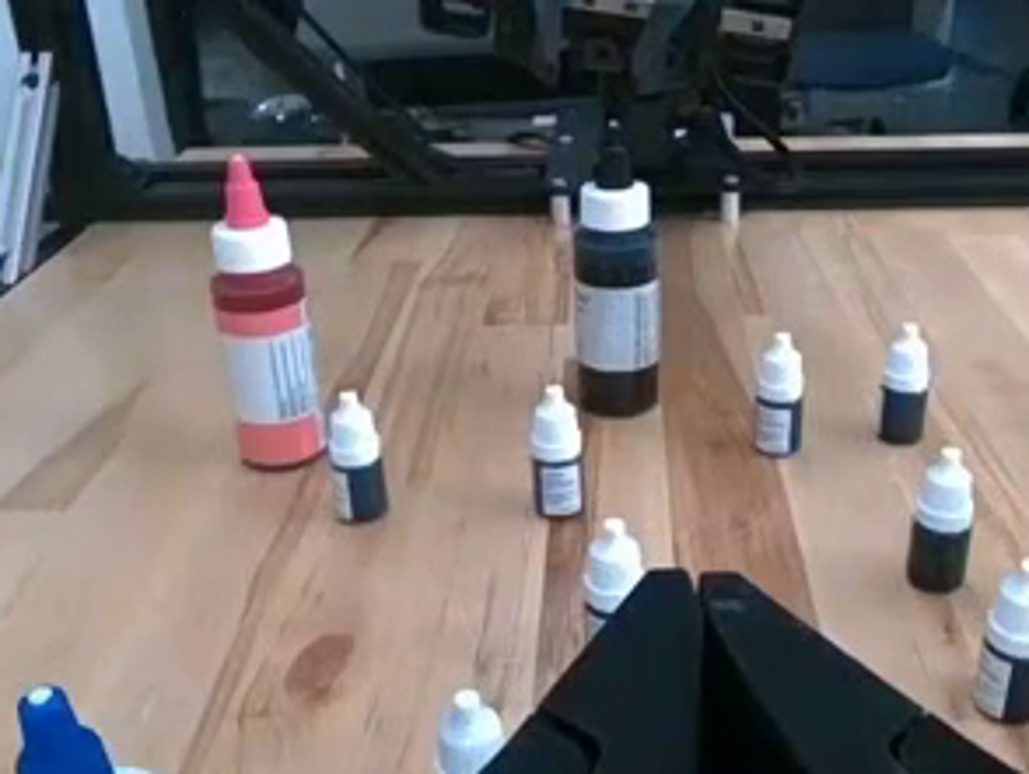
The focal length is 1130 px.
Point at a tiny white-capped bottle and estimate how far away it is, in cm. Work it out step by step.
Pixel: (558, 439)
Edges: (556, 387), (556, 516)
Apparent size = 516 − 387 = 129 px
True size ≈ 4.7 cm
Depth = focal length × true size / apparent size = 1130 × 4.7 / 129 = 41.2 cm
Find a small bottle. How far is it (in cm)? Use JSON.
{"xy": [1023, 614], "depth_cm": 29.8}
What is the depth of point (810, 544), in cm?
39.2
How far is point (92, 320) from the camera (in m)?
0.59
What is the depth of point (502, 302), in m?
0.60
